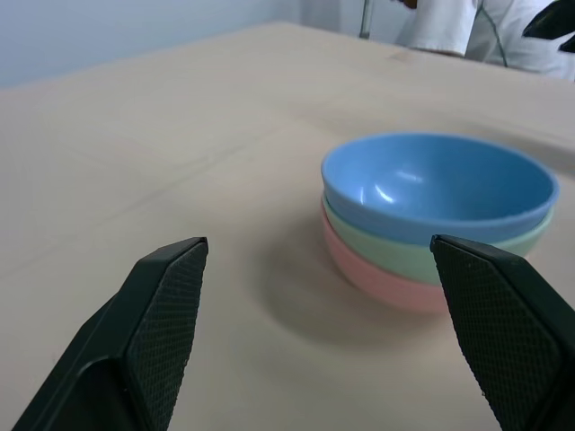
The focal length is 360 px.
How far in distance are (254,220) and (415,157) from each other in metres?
0.139

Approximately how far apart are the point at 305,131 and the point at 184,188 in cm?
17.4

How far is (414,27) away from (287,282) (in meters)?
0.873

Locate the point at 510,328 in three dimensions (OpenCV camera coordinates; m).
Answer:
(0.043, 0.021, 0.067)

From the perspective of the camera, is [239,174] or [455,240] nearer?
[455,240]

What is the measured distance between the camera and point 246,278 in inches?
9.82

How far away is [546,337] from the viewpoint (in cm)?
5.9

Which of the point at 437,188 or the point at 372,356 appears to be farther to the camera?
the point at 437,188

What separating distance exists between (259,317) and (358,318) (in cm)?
6.3

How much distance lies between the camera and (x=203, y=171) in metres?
0.356

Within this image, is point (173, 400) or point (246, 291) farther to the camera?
point (246, 291)

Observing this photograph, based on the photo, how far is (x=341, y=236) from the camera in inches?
8.60

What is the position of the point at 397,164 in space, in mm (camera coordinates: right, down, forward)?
(87, -41, 280)

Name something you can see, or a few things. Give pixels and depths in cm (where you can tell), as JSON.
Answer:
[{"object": "pink bowl", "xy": [386, 285], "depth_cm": 20.8}, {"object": "person", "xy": [467, 30], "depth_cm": 85.8}, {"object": "blue bowl", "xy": [437, 185], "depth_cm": 27.5}, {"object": "green bowl", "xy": [428, 256]}]

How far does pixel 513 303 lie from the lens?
66 mm

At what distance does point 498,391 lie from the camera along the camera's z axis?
0.071 metres

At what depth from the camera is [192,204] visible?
0.315 metres

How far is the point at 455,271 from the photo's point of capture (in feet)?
0.296
